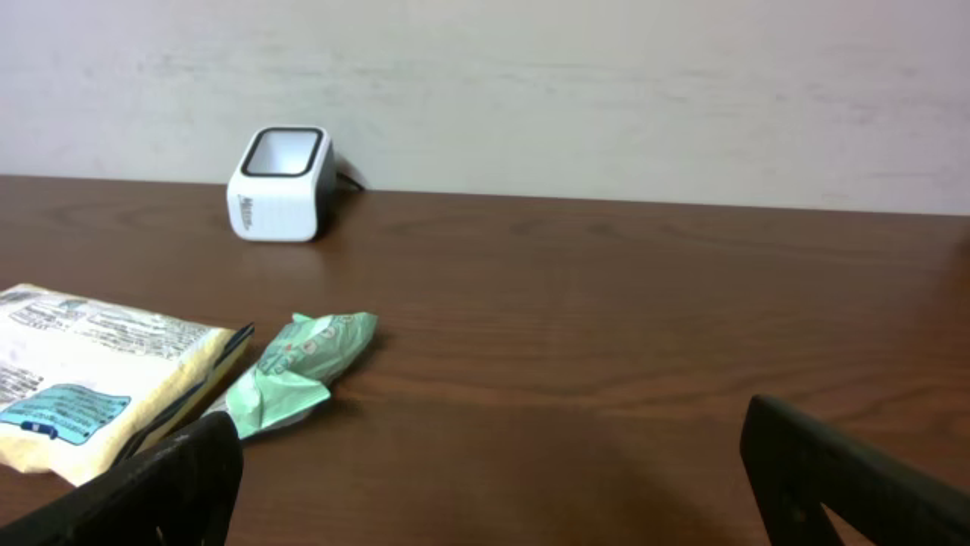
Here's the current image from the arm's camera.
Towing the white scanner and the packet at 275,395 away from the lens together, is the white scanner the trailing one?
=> No.
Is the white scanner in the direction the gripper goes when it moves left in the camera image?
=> Yes.
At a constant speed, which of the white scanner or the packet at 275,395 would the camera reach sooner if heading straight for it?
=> The packet.
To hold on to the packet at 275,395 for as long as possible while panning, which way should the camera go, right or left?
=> Left.
